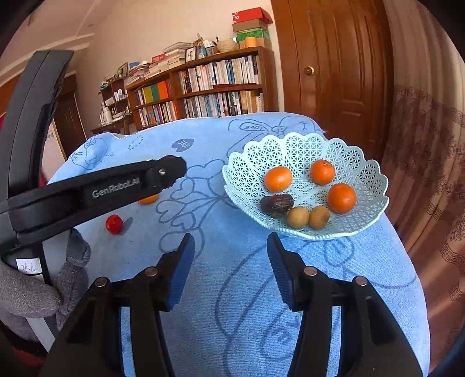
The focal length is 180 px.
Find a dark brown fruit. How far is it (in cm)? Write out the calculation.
Position in the image: (275, 206)
Edge pixels: (260, 208), (293, 204)
Apparent span = sqrt((293 - 260)**2 + (208 - 204)**2) = 33 px
Actual span ~ 3.8 cm
Distance = focal length * actual span / apparent span = 180 * 3.8 / 33 = 20.7 cm
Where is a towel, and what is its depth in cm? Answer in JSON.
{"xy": [231, 325], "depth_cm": 12.1}
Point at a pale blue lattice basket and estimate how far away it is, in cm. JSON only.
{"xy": [296, 151], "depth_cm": 28.5}
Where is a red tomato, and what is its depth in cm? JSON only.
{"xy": [113, 224], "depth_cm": 21.8}
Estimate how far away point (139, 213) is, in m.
0.255
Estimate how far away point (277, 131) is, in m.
0.433
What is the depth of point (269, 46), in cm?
90.8
